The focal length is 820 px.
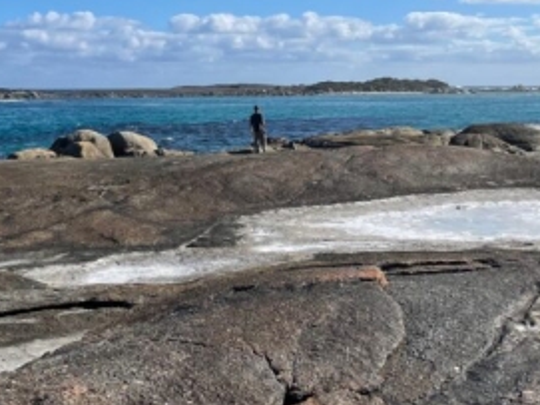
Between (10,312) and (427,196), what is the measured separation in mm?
10362

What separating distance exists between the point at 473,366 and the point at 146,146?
3218cm

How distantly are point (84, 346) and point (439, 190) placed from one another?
1202 cm

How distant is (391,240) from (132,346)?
7.54 meters

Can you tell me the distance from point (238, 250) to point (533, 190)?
8113mm

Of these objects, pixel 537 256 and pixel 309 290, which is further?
pixel 537 256

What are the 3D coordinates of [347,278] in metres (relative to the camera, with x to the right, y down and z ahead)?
(0.90, 0.87, 9.77)

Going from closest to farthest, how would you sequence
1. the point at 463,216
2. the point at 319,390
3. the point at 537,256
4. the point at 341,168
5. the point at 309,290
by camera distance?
the point at 319,390, the point at 309,290, the point at 537,256, the point at 463,216, the point at 341,168

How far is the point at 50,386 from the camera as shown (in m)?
6.21

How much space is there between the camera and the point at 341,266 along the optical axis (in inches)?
431

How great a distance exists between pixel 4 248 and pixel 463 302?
309 inches

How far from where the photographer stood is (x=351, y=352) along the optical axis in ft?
24.8

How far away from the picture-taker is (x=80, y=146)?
114ft

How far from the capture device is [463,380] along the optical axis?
718 centimetres

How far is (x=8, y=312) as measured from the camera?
9875mm

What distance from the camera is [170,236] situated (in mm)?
14401

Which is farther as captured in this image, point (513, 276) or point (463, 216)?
point (463, 216)

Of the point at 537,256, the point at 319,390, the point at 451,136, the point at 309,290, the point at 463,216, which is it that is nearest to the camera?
the point at 319,390

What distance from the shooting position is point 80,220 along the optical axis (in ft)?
49.5

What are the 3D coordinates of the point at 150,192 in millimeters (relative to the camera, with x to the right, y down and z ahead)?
(-2527, -216, 17278)

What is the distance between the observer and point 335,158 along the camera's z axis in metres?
20.0

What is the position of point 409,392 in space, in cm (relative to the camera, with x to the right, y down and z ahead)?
(113, 153, 692)

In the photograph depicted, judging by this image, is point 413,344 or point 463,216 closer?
point 413,344
